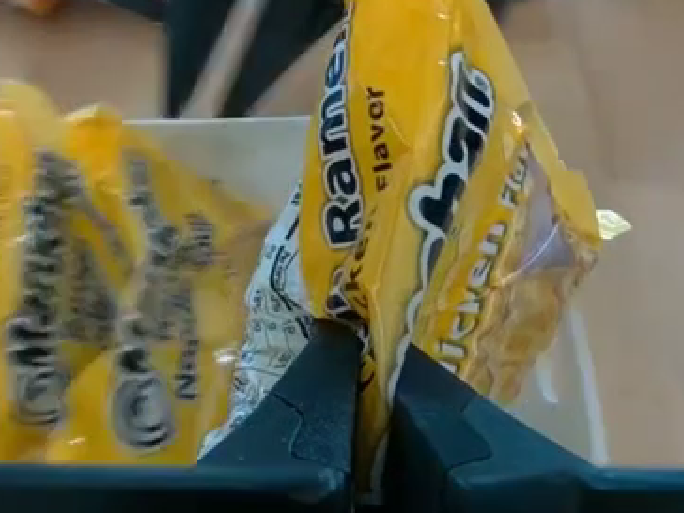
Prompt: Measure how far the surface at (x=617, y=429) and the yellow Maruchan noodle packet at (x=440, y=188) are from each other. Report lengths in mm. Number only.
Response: 191

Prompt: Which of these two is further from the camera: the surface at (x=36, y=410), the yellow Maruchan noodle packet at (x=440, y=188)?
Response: surface at (x=36, y=410)

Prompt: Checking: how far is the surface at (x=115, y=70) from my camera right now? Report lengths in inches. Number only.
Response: 14

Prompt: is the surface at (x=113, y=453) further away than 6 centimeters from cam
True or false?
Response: True

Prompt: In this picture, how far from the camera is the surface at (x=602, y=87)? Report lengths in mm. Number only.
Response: 332

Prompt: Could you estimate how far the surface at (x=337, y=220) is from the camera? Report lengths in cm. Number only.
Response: 10

